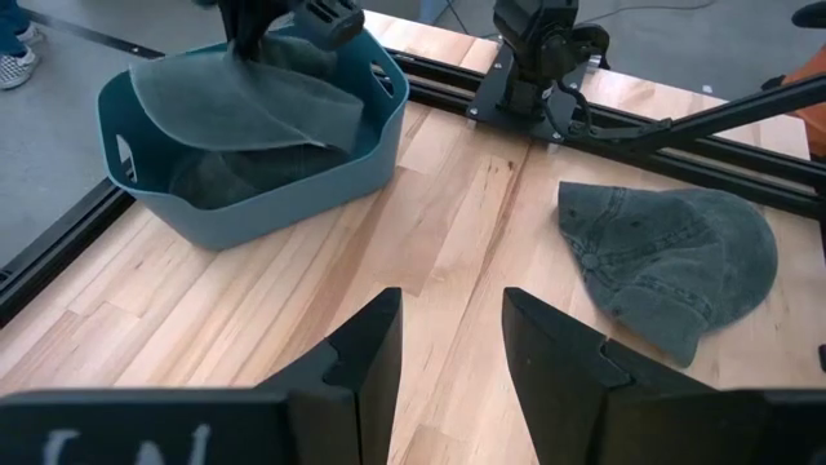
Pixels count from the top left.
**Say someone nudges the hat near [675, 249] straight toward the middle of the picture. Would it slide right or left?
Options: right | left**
left

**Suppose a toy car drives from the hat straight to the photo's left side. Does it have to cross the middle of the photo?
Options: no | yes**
yes

